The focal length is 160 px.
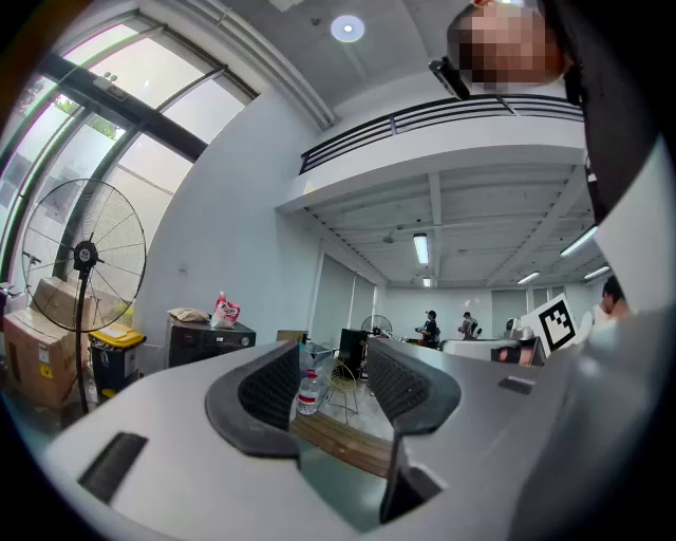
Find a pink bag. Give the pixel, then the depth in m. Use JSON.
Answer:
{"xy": [226, 310], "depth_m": 1.024}

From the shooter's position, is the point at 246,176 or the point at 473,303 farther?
the point at 473,303

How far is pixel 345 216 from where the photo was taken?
252.5 centimetres

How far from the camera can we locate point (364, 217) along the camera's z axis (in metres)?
2.456

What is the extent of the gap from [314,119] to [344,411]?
206.40 inches

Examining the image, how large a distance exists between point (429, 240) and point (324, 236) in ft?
6.444

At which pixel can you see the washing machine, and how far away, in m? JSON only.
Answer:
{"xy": [210, 343], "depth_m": 0.796}

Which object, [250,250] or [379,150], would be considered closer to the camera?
[379,150]

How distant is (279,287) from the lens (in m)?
2.172

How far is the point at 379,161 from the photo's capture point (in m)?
1.297

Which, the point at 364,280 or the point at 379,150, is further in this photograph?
the point at 364,280

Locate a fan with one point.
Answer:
(81, 254)

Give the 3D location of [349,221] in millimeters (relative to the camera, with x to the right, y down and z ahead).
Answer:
(223, -758, 2653)

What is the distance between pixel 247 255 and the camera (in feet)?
5.850

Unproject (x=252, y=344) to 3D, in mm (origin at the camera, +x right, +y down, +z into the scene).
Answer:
(-628, 602, 1051)

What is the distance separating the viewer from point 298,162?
247.1cm

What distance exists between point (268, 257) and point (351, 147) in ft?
6.526

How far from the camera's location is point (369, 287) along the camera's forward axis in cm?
523.7

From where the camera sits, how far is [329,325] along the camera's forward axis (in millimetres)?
3309

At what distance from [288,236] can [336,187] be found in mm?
1098
